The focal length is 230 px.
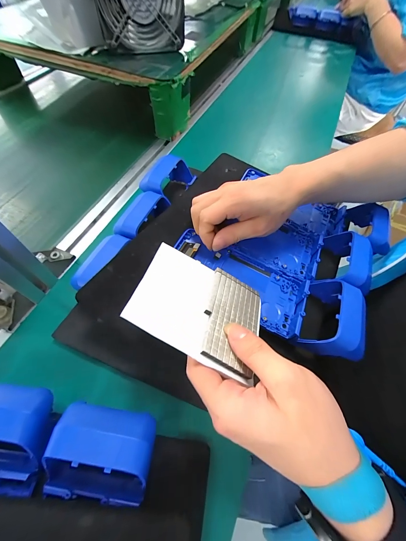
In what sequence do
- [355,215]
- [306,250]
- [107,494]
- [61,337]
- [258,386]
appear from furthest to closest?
1. [355,215]
2. [306,250]
3. [61,337]
4. [107,494]
5. [258,386]

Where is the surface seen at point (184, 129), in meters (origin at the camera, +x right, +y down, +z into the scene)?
(-0.040, -0.306, 0.507)

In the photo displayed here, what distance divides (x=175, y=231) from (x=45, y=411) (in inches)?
8.76

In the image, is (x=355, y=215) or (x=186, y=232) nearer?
(x=186, y=232)

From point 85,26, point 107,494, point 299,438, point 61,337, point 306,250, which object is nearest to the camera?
point 299,438

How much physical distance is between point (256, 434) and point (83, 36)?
25.18 inches

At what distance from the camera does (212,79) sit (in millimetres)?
636

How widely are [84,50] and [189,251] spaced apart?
1.507 feet

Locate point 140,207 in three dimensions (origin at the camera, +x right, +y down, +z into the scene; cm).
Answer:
(-8.2, -8.3, 30.9)

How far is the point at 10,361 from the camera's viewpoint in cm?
24.8

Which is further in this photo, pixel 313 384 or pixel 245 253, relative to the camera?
pixel 245 253

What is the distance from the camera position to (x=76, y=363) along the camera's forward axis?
0.857 feet

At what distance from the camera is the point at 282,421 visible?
0.15 metres

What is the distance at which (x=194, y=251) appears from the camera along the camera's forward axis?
282 millimetres

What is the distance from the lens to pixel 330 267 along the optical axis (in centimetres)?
33.3

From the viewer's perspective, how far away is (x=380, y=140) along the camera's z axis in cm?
29.2

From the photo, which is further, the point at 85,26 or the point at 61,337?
the point at 85,26

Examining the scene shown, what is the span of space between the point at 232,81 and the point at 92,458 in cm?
83.8

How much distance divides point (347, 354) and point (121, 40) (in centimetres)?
60.3

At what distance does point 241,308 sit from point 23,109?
2.184 feet

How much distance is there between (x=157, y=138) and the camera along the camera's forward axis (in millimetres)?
490

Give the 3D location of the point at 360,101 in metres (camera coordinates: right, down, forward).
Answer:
(0.637, -0.684, 0.948)

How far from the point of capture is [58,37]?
1.361ft
